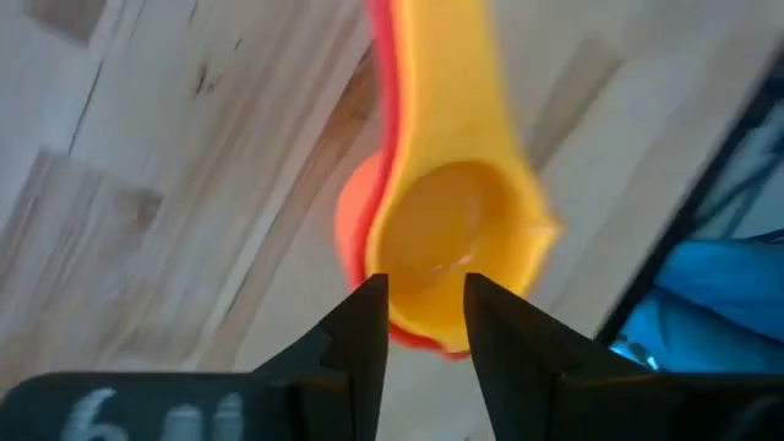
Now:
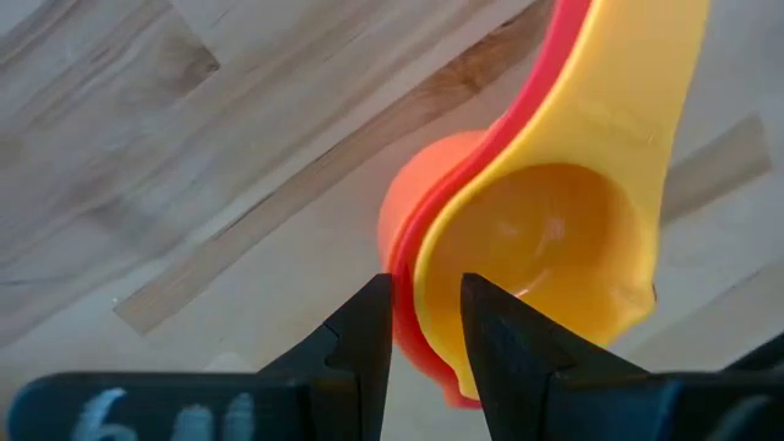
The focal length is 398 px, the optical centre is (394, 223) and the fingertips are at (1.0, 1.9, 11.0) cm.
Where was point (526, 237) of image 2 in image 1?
[449, 217]
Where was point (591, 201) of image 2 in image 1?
[479, 177]
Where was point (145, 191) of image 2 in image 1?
[154, 314]
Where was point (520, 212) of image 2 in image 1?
[437, 204]
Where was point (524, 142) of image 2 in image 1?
[407, 161]
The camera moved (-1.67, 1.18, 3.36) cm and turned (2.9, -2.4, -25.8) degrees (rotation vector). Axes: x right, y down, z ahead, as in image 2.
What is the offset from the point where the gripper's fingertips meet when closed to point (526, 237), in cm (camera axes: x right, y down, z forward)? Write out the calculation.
Match in image 1: (449, 217)
Lens distortion: small
Without the rotation = (449, 217) rotated by (-2.9, 2.4, 25.8) degrees = (458, 265)
Disparity in x = 458 - 526 = -68 px
Pixels from centre = 458 - 394 = 64 px
Depth = (focal length · move right - pixels from centre · move ahead) / disparity = (398 · (-1.67) - 64 · 3.36) / (-68) = (-664.66 - 215.04) / (-68) = -879.7 / (-68) = 12.9 cm
Right of the camera = (x - centre x) · depth / focal length = (526 - 394) · 12.9 / 398 = 4.3 cm
Down from the camera = (y - centre y) · depth / focal length = (237 - 223) · 12.9 / 398 = 0.5 cm
Offset = (right, down, depth) - fingertips = (4.3, 0.5, 12.9) - (1.0, 1.9, 11.0) = (3.3, -1.4, 1.9) cm
Would closing now pinch that exact spot? no
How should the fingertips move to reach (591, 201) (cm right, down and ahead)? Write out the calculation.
Match in image 1: (479, 177)
Lens distortion: small
Without the rotation = (479, 177) rotated by (-2.9, 2.4, 25.8) degrees = (503, 242)
Disparity in x = 503 - 591 = -88 px
Pixels from centre = 503 - 394 = 109 px
Depth = (focal length · move right - pixels from centre · move ahead) / disparity = (398 · (-1.67) - 109 · 3.36) / (-88) = (-664.66 - 366.24) / (-88) = -1030.9 / (-88) = 11.7 cm
Right of the camera = (x - centre x) · depth / focal length = (591 - 394) · 11.7 / 398 = 5.8 cm
Down from the camera = (y - centre y) · depth / focal length = (201 - 223) · 11.7 / 398 = -0.6 cm
Offset = (right, down, depth) - fingertips = (5.8, -0.6, 11.7) - (1.0, 1.9, 11.0) = (4.8, -2.5, 0.7) cm
Would closing now pinch that exact spot? no
